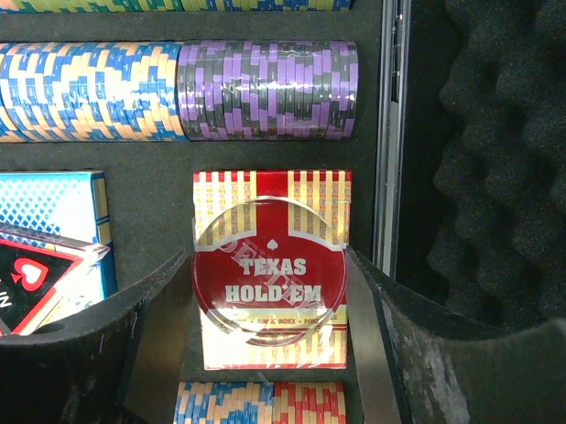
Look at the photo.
proximity winner the spot at (482,86) vs the triangular red-black marker @ (31,279): spot at (482,86)
real distance the blue card box @ (45,206) to the red card box @ (266,185) (mm): 93
depth at the blue card box @ (45,206) (mm): 150
